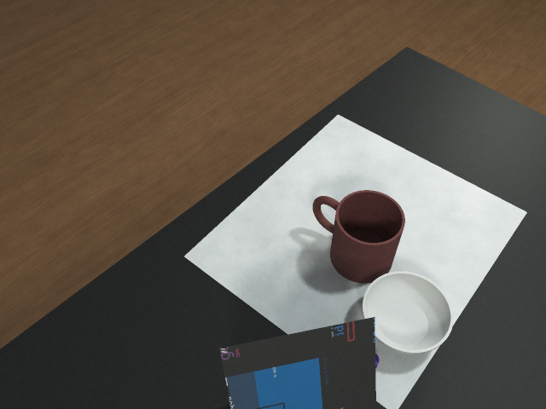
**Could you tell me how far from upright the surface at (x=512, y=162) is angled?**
90 degrees

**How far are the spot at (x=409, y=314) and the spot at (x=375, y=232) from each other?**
115 mm

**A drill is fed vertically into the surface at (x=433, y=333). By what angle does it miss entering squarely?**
46 degrees

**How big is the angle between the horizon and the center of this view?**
52 degrees

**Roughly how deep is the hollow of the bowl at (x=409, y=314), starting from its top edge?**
28 mm

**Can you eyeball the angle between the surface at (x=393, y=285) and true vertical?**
35 degrees

